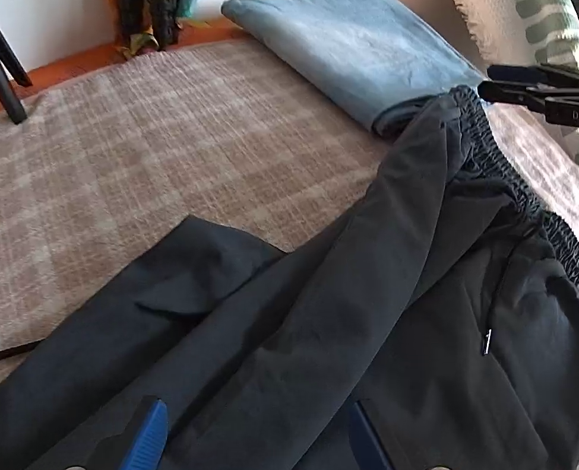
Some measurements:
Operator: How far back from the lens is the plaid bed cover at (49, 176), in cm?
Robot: 23.1 cm
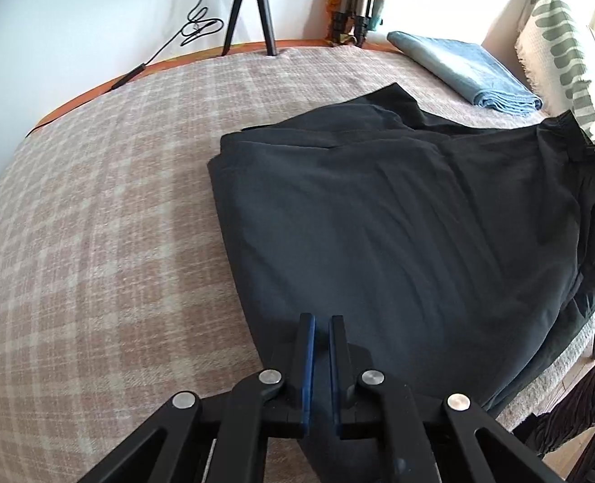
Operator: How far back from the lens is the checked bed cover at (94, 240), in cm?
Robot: 17.4 cm
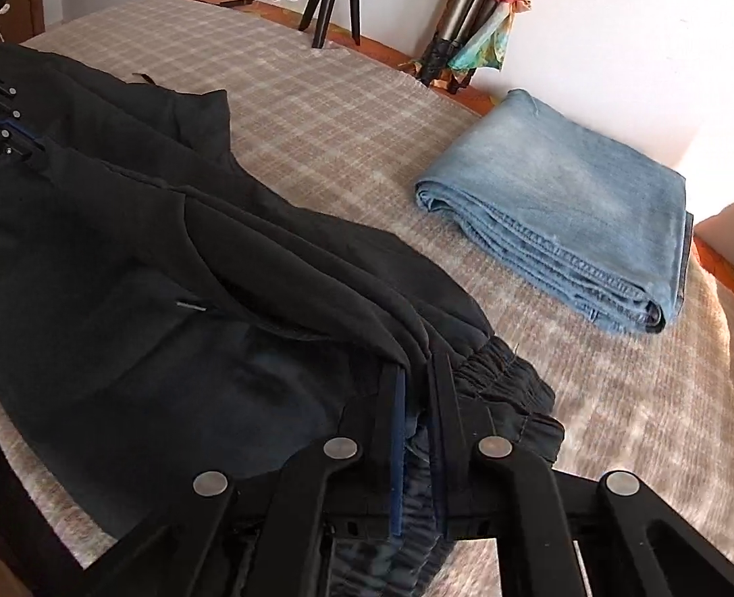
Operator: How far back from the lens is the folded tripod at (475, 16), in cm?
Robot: 41.5 cm
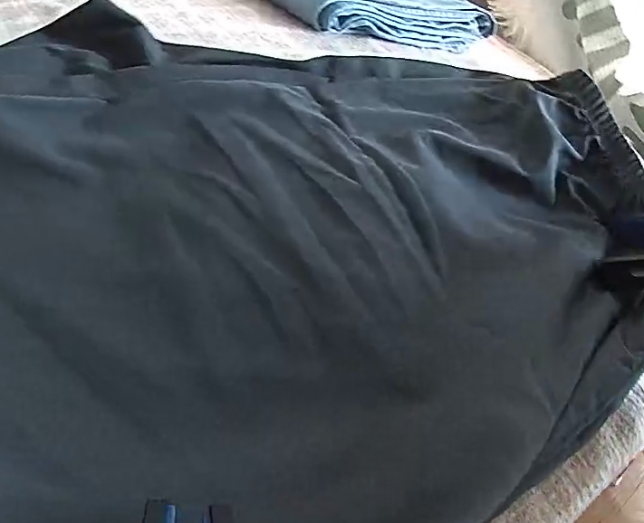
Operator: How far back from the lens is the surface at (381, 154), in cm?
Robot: 24.3 cm
